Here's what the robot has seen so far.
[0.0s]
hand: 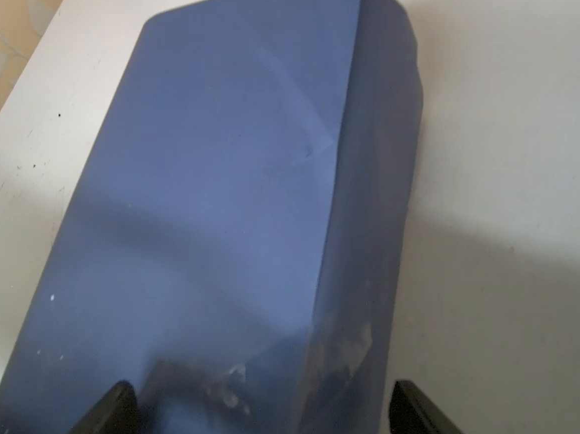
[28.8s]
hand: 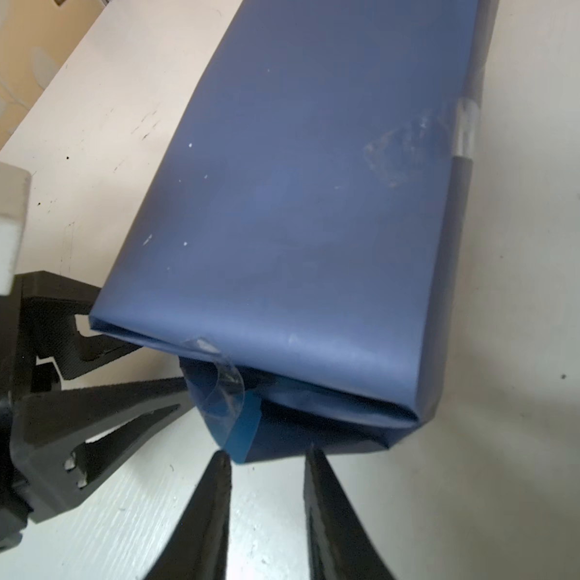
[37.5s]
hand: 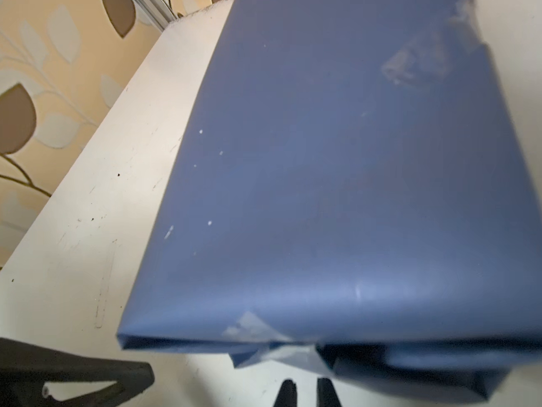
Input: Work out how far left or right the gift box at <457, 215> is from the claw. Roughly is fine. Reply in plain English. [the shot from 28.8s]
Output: The TCP must translate sideways to align with the gift box at <457, 215>, by 56 millimeters right.
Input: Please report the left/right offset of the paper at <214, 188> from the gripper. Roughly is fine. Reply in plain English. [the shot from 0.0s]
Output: The sideways correction needed to align the end effector with the paper at <214, 188> is 15 millimeters left.
